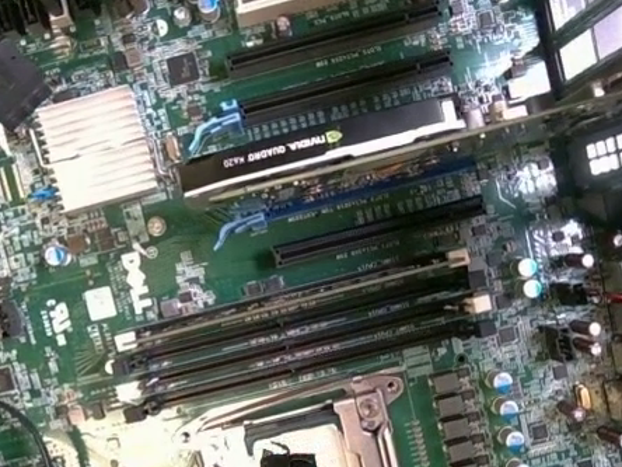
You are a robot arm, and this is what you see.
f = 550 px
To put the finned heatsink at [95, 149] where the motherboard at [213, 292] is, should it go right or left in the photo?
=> right
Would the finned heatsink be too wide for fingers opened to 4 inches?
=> No.
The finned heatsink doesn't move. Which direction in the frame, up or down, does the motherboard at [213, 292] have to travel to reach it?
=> up
